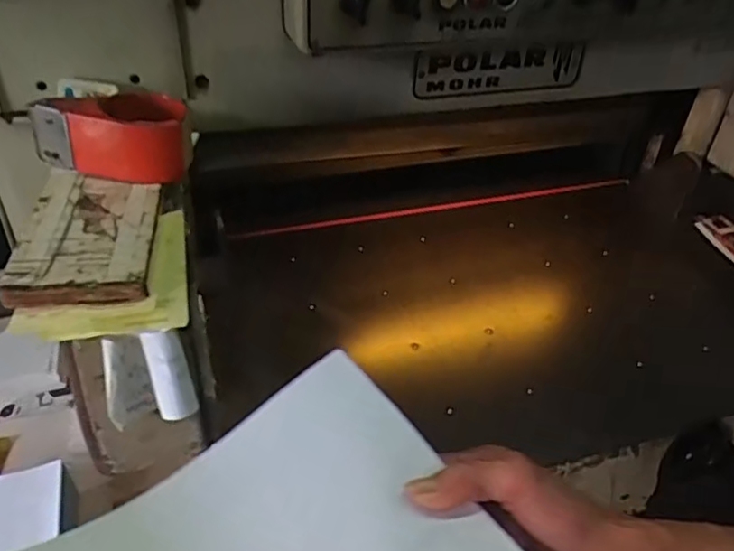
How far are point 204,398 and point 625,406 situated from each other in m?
0.66

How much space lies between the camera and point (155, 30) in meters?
0.69

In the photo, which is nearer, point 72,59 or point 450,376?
point 72,59

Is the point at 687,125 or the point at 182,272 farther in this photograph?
the point at 687,125

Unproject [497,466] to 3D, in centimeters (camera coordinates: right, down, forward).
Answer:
(7.1, 10.3, 33.0)

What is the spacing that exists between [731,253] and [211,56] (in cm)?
91.5

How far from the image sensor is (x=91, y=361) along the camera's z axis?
0.48 meters

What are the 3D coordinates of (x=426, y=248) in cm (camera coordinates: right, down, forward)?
(10.2, -4.5, 103.6)

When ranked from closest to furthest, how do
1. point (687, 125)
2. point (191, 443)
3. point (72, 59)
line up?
point (191, 443), point (72, 59), point (687, 125)

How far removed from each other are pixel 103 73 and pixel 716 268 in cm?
94.9

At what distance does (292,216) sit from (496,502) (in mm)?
906

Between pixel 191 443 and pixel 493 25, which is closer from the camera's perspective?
pixel 191 443

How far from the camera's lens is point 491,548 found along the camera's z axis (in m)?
0.32

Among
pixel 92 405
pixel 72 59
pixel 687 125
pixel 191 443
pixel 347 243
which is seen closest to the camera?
pixel 92 405

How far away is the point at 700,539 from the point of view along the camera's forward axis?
34.0 cm

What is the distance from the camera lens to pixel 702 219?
1.13m

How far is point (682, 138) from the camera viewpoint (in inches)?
46.92

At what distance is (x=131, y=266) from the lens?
48.6cm

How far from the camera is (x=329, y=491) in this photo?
0.35m

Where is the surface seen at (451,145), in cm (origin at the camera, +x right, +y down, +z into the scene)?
(14.5, -22.2, 104.2)

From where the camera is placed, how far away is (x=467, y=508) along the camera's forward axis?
0.34m

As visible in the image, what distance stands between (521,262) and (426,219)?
0.693 feet

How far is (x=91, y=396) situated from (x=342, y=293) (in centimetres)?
57.6
